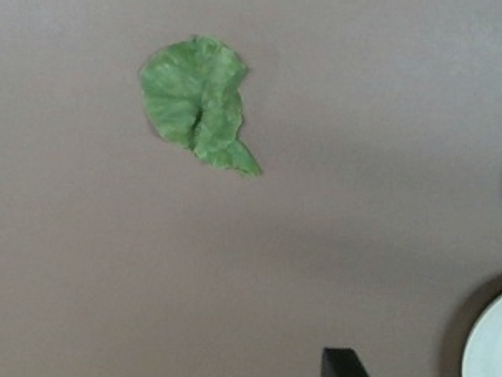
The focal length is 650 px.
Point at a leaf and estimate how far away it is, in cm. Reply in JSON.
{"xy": [191, 78], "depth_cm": 61.6}
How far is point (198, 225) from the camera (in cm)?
64.4
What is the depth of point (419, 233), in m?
0.651
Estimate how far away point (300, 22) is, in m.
0.616
